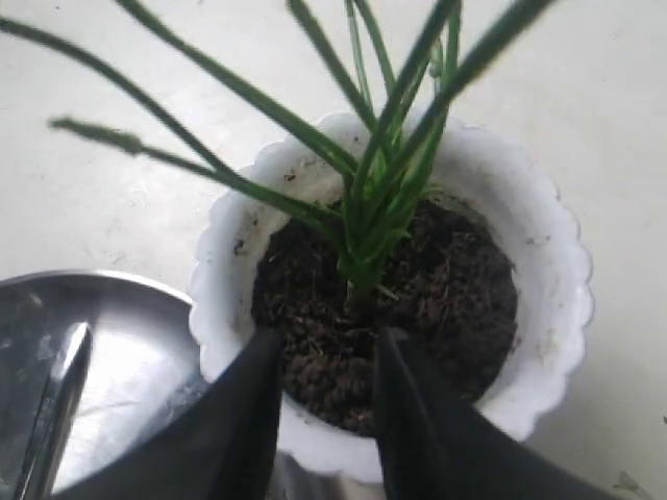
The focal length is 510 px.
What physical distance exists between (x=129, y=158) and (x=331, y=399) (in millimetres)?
199

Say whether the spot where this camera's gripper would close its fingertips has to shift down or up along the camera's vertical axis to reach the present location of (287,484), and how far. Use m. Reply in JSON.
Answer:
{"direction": "down", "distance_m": 0.070}

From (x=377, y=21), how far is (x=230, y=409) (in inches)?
11.35

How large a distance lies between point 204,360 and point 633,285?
18.5 centimetres

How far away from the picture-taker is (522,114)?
275 millimetres

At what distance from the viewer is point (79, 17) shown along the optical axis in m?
0.358

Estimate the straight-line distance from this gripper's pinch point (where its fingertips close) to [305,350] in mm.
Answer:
55

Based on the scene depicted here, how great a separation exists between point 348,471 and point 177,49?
0.282 m

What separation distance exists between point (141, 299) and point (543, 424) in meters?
0.183

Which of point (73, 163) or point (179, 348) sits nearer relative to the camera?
point (179, 348)

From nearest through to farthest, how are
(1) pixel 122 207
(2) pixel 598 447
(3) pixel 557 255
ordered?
(3) pixel 557 255 < (2) pixel 598 447 < (1) pixel 122 207

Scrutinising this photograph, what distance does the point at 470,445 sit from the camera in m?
0.072

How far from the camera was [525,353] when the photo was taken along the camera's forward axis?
0.149 metres

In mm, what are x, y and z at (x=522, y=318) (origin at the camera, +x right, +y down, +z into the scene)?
(58, 28, 159)

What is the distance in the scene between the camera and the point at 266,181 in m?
0.171

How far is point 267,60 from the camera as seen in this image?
0.317m

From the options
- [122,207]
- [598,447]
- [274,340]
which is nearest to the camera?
[274,340]

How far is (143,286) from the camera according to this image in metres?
0.241

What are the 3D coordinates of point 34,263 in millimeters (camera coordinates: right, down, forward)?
(-155, 18, 271)

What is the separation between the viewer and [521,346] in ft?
0.502

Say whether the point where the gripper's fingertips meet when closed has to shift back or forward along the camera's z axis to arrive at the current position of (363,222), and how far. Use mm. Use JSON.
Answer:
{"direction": "forward", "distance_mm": 43}

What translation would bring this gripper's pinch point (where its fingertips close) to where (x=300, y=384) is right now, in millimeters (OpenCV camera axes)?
(-10, 19, 46)

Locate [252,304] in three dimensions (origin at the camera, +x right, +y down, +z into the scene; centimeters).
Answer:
(-2.7, 2.6, 17.6)

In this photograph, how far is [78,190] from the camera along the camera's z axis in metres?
0.289

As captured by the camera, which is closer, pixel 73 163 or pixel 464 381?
pixel 464 381

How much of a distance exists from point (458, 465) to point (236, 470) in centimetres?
2.9

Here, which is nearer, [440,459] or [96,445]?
[440,459]
